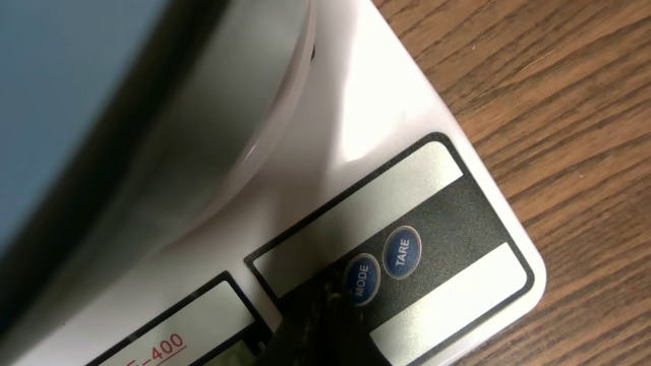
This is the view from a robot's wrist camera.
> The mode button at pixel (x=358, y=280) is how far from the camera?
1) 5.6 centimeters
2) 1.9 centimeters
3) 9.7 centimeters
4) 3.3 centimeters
3
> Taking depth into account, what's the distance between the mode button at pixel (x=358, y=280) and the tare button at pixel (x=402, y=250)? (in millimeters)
15 millimeters
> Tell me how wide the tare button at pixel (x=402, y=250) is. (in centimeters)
1.1 centimeters
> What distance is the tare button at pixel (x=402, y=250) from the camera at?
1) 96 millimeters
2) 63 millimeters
1
